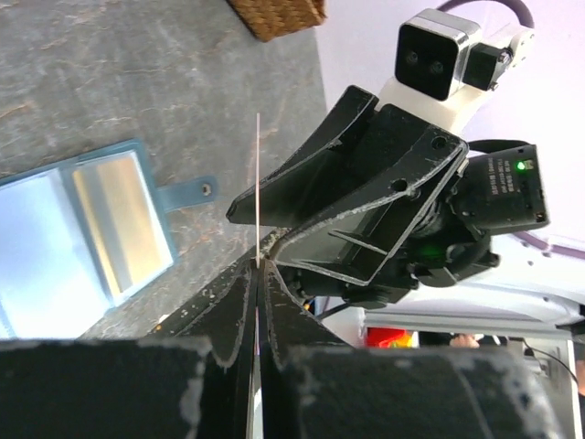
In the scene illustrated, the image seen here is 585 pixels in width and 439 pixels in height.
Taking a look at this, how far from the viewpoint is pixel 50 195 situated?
21.6 centimetres

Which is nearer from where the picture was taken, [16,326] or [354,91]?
[16,326]

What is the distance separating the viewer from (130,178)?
273 mm

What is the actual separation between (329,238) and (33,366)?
0.188 metres

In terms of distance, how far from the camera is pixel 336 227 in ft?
0.702

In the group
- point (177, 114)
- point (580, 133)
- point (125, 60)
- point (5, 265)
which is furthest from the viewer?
point (580, 133)

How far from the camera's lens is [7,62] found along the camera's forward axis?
0.676 feet

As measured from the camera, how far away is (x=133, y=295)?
11.09 inches

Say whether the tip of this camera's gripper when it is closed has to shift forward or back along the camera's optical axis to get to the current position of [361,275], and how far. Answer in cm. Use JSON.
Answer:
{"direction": "forward", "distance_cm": 9.6}

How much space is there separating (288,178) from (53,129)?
0.146 meters

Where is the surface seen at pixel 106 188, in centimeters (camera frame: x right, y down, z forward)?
(-12.4, -2.0, 25.4)

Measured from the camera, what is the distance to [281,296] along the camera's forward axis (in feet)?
0.344

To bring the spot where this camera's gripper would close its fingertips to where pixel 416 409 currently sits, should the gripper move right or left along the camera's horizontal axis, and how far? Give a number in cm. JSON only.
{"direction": "right", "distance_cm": 2.3}

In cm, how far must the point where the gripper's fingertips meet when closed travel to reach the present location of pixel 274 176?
8.8

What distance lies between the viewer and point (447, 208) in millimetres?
318

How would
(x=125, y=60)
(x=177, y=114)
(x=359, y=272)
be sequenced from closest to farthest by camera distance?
(x=359, y=272) → (x=125, y=60) → (x=177, y=114)

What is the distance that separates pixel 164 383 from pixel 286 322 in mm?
58

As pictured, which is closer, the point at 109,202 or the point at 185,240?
the point at 109,202

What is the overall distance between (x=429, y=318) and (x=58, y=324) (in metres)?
0.736

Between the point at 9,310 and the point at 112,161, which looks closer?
the point at 9,310

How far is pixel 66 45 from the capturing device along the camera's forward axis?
0.788 feet

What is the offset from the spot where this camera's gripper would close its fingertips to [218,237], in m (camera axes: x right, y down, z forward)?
(-0.060, -0.002, 0.235)

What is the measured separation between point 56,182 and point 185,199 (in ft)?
0.412

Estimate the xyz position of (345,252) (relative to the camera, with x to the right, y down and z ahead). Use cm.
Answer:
(3.1, 2.0, 23.7)

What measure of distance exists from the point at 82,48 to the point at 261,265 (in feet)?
0.705

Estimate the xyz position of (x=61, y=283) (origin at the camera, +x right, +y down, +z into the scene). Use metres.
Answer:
(-0.133, 0.037, 0.218)

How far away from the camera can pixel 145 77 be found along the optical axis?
30.4cm
